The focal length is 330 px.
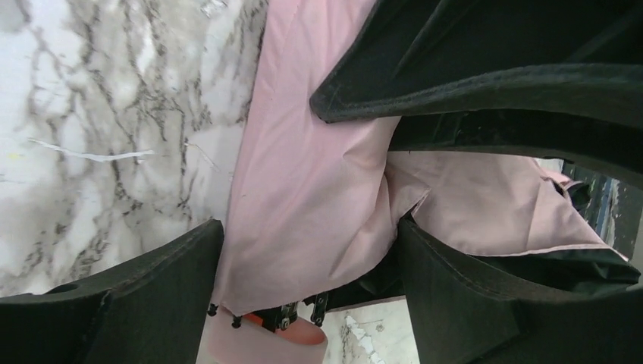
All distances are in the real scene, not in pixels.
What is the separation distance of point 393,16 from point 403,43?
12mm

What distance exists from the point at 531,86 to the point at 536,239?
9.6 cm

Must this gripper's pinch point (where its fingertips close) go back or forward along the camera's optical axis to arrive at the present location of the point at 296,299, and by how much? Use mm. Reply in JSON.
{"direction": "back", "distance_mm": 26}

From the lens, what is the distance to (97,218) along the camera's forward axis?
0.139 m

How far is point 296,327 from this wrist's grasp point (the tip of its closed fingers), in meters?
0.048

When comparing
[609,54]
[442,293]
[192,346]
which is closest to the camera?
[609,54]

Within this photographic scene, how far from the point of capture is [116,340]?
0.073m

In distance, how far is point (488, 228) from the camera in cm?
14.2

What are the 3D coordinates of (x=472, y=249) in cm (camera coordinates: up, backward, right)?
(-2.7, -14.0, 6.3)

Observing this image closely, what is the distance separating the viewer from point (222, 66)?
153mm

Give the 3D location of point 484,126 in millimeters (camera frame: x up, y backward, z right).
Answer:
(21, -113, 55)

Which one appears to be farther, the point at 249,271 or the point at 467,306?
the point at 249,271

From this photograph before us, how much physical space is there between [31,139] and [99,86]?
32 millimetres

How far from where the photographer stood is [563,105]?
0.070 m

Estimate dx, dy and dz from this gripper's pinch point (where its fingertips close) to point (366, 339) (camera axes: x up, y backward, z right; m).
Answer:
(-0.075, -0.052, 0.033)

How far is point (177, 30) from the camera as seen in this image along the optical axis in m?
0.144

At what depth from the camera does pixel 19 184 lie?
128mm

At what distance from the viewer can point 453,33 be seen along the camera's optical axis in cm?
9.1

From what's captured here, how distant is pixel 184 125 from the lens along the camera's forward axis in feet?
0.490

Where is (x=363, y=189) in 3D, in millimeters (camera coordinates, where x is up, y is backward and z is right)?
(-1, -120, 14)

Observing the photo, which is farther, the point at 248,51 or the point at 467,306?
the point at 248,51

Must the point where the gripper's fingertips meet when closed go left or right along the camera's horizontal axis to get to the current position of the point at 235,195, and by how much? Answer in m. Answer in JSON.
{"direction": "left", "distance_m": 0.030}

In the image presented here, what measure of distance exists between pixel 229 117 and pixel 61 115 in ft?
0.216

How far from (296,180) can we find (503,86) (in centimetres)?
7.3

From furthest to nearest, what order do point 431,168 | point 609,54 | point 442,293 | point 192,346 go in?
point 431,168 > point 192,346 > point 442,293 > point 609,54

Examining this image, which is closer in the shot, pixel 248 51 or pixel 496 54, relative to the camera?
pixel 496 54

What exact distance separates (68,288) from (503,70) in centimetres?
11.7
